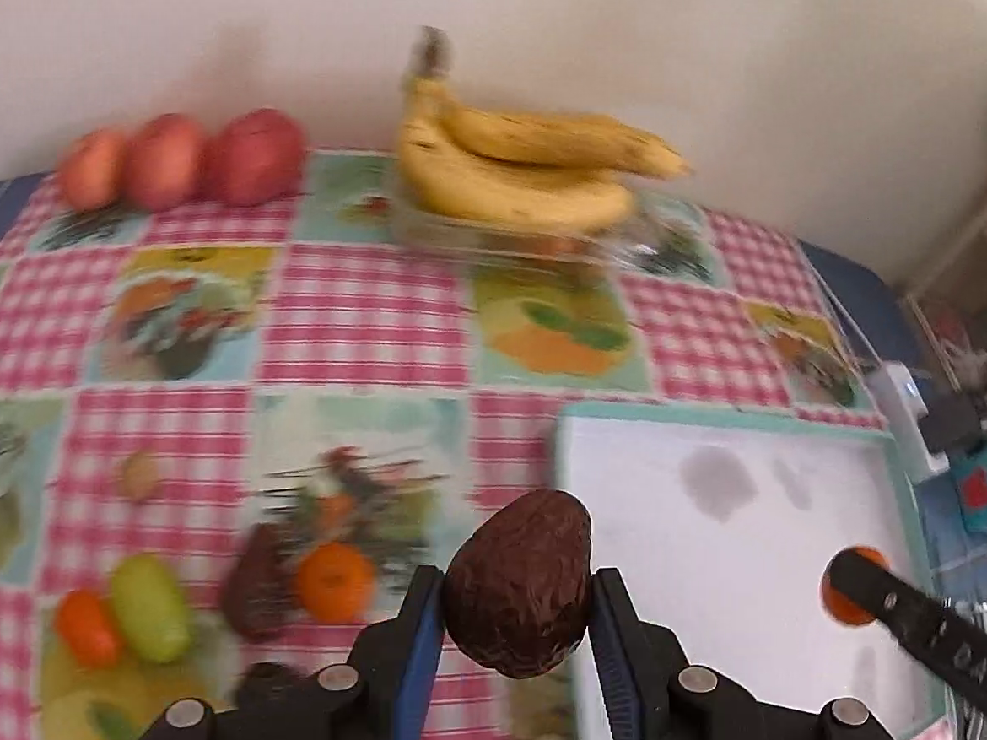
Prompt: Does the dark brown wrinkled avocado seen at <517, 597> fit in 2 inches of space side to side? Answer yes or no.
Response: Yes

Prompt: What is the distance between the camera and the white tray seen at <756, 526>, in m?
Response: Around 0.299 metres.

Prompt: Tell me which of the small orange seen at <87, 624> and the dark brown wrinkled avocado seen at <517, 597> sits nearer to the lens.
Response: Pretty sure it's the dark brown wrinkled avocado.

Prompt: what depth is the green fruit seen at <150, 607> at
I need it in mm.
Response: It's about 174 millimetres away.

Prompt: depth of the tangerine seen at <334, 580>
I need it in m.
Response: Maybe 0.207 metres.

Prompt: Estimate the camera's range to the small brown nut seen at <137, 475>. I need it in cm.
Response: Roughly 20.9 centimetres from the viewpoint.

